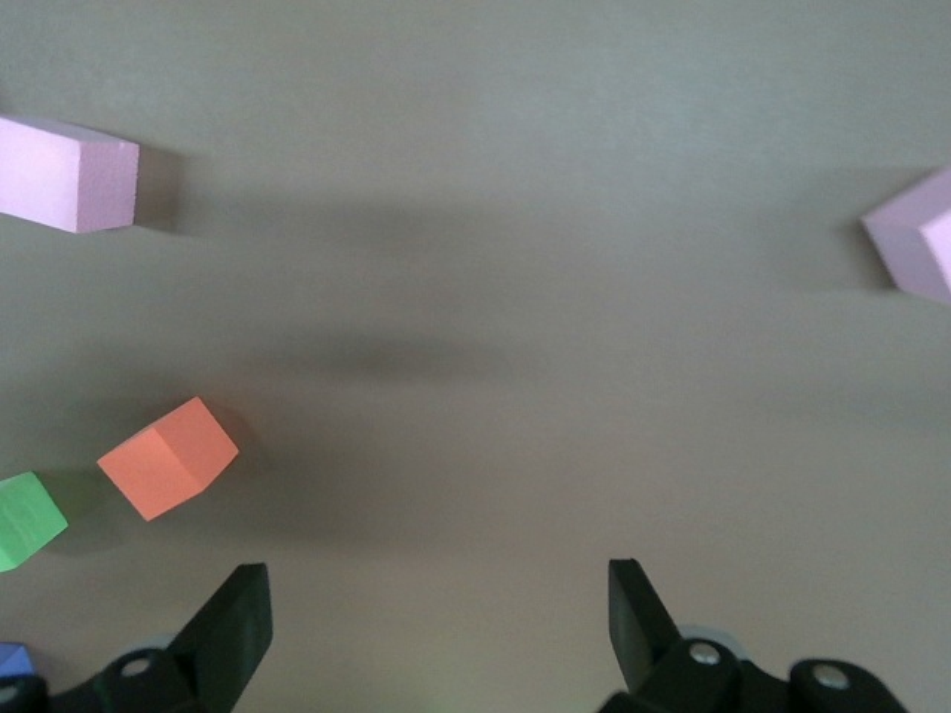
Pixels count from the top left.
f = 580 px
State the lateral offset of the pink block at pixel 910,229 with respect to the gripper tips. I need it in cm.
right 27.4cm
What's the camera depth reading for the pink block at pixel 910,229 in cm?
34.5cm
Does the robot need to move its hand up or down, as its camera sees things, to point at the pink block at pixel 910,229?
up
